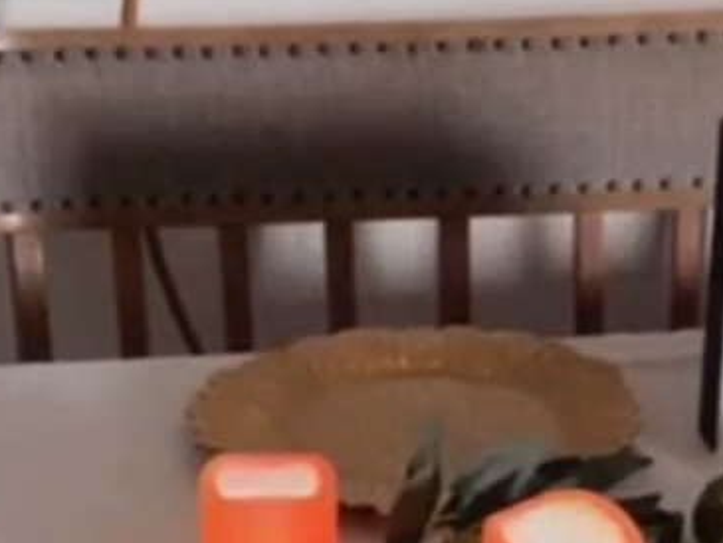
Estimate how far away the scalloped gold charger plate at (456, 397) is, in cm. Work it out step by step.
Edge pixels: (203, 454), (584, 354)
True size ~ 21.9 cm
Apparent size = sqrt((584 - 203)**2 + (454 - 354)**2) = 394 px
Focal length ~ 1910 px
Distance from the camera = focal length * true size / apparent size = 1910 * 21.9 / 394 = 106.2 cm
